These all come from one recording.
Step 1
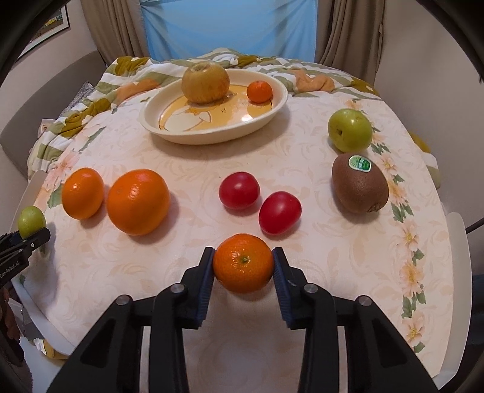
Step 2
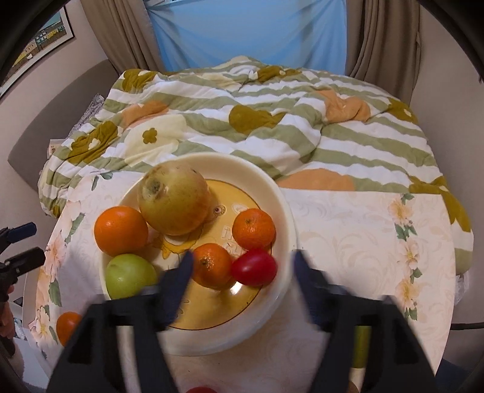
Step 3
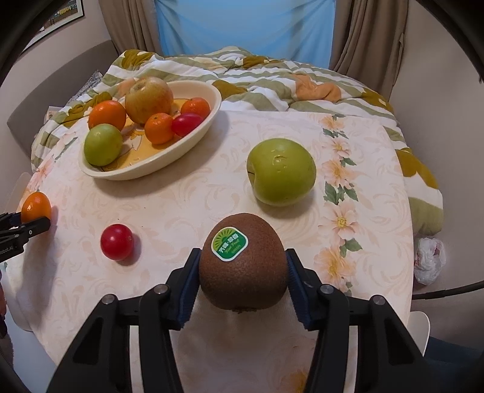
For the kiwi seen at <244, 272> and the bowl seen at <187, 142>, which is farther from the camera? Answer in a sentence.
From the camera's viewpoint, the farther of the kiwi seen at <244, 272> and the bowl seen at <187, 142> is the bowl.
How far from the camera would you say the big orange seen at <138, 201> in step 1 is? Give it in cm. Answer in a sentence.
Measured from the camera, the big orange seen at <138, 201> in step 1 is 12.5 centimetres away.
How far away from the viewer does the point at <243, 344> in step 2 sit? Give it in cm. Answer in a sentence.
The camera's distance to the point at <243, 344> in step 2 comes out to 12.9 centimetres.
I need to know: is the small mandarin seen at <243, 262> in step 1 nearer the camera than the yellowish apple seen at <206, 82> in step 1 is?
yes
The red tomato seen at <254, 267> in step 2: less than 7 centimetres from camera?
no
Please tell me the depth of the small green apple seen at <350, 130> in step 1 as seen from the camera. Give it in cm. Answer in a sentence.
Looking through the camera, the small green apple seen at <350, 130> in step 1 is about 16.0 centimetres away.
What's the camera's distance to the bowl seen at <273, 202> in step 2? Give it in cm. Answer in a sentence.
The range from the camera to the bowl seen at <273, 202> in step 2 is 16.4 centimetres.
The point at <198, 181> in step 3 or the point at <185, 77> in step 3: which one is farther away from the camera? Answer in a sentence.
Comparing the point at <185, 77> in step 3 and the point at <198, 181> in step 3, the more distant object is the point at <185, 77> in step 3.
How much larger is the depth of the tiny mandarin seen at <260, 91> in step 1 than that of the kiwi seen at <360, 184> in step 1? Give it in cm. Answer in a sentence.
Relative to the kiwi seen at <360, 184> in step 1, the tiny mandarin seen at <260, 91> in step 1 is further back by 9.3 centimetres.
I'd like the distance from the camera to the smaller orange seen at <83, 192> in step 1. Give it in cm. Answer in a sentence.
From the lens, the smaller orange seen at <83, 192> in step 1 is about 13.5 centimetres away.
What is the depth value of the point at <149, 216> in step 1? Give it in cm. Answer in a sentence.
From where the picture was taken, the point at <149, 216> in step 1 is about 13.2 centimetres away.
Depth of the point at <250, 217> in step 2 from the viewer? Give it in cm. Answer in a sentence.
The distance from the camera to the point at <250, 217> in step 2 is 15.1 centimetres.
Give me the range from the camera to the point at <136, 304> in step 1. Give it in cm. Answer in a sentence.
Seen from the camera, the point at <136, 304> in step 1 lies at a depth of 6.5 centimetres.
